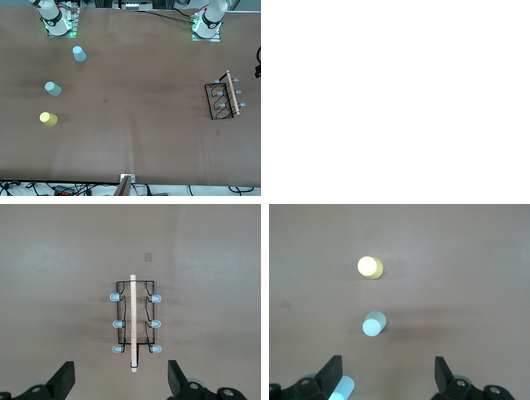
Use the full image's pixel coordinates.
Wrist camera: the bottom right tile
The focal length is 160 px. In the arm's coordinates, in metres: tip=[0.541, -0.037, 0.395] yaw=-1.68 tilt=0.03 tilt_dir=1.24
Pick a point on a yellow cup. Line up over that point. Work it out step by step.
Yellow cup: at (370, 267)
Spot straight below the gripper: (399, 307)
Gap right in the picture: about -0.080 m
Gap up in the picture: about 0.130 m
Picture right, in the arm's axes = (cos(yaw), sin(yaw)) = (cos(-1.68), sin(-1.68)) = (-0.109, -0.994)
Picture up, in the arm's axes = (-sin(yaw), cos(yaw)) = (0.994, -0.109)
Move = gap right * picture right + gap up * picture up = -0.080 * (-0.109, -0.994) + 0.130 * (0.994, -0.109) = (0.138, 0.065) m
Goal = tip + move = (0.541, -0.037) + (0.138, 0.065) = (0.679, 0.028) m
Distance to move = sqrt(0.138^2 + 0.065^2) = 0.153 m
Lined up before the move (within 0.02 m)? 0.153 >= 0.02, so no
